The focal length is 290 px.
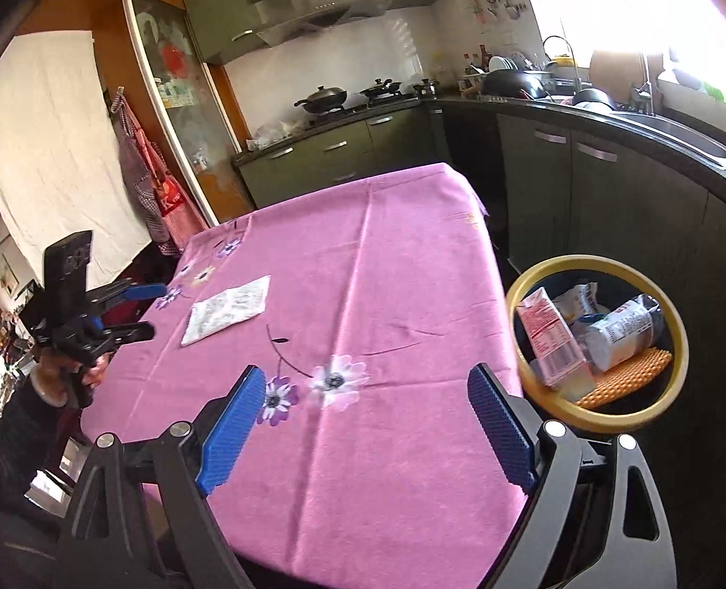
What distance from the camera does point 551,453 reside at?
0.059m

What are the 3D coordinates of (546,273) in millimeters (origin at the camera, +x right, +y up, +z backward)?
(229, 27, -311)

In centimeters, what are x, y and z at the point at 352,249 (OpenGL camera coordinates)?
(-1.4, 6.0, -37.8)

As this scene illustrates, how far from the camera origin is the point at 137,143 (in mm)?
957

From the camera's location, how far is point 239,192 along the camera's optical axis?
169.4 cm

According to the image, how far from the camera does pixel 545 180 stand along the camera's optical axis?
70.7cm

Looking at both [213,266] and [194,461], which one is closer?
[194,461]

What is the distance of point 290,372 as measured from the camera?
0.814 ft

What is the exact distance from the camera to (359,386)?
21.6 cm

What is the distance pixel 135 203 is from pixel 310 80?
5.094 ft

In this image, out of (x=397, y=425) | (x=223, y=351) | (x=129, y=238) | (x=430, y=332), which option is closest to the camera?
(x=397, y=425)

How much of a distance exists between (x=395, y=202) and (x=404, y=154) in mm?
1487

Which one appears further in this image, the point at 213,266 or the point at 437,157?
the point at 437,157

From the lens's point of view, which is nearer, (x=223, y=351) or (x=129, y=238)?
(x=223, y=351)

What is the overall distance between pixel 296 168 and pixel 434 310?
1770mm

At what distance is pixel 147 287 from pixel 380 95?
6.591ft

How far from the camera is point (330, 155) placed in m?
1.703

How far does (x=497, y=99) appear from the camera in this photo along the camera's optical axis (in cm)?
79.3

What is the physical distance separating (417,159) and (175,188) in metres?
1.454

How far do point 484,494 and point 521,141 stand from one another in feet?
3.186

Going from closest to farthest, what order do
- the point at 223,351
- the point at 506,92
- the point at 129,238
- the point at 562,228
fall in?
the point at 223,351
the point at 562,228
the point at 506,92
the point at 129,238

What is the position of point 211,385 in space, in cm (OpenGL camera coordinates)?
(-15.5, -9.3, -25.9)

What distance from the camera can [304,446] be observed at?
0.186 meters
